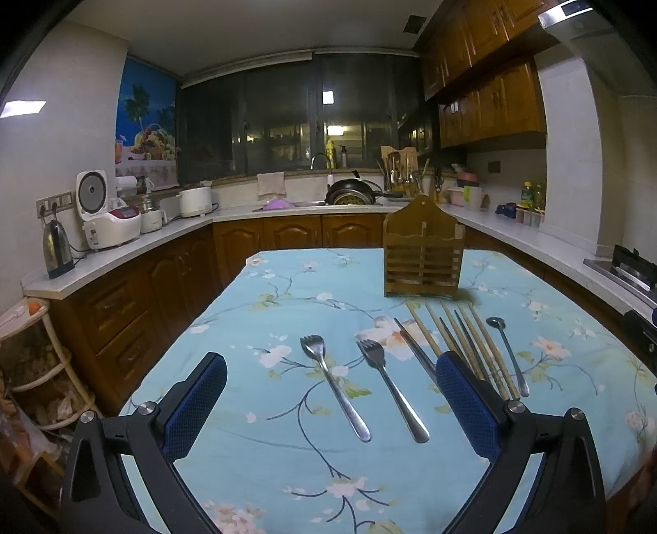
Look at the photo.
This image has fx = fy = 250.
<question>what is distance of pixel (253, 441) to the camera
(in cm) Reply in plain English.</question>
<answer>The camera is separated from pixel (253, 441) by 20 centimetres.</answer>
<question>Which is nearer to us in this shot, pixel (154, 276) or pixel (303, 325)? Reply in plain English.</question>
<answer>Of pixel (303, 325) and pixel (154, 276), the one nearer the lens is pixel (303, 325).</answer>
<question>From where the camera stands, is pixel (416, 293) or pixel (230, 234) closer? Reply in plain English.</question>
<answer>Of pixel (416, 293) and pixel (230, 234), the camera is closer to pixel (416, 293).</answer>
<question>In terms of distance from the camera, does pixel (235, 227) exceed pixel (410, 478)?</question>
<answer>Yes</answer>
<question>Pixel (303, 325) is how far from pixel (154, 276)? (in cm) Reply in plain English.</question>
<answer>A string stretched from pixel (154, 276) to pixel (303, 325) would measure 98 centimetres.</answer>
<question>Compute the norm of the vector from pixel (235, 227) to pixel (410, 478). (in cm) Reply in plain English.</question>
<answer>The actual distance between pixel (235, 227) and pixel (410, 478) is close to 156 centimetres.</answer>
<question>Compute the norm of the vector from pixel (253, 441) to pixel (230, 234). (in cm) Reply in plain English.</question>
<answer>The distance separating pixel (253, 441) and pixel (230, 234) is roughly 149 centimetres.</answer>
